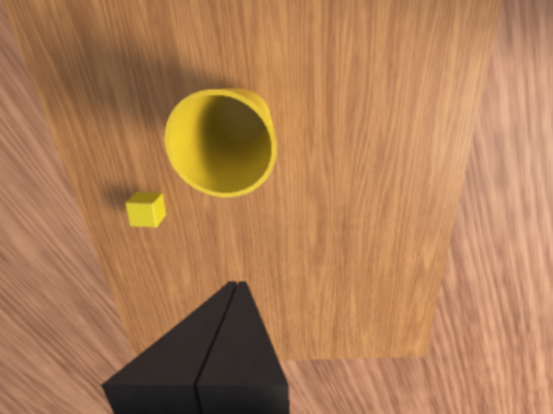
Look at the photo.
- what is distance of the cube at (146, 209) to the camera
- 0.298 meters
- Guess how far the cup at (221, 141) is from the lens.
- 0.271 meters
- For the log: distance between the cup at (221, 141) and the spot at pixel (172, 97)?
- 0.057 meters
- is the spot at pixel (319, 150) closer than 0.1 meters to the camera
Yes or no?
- No
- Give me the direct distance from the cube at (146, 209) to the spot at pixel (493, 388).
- 0.514 meters
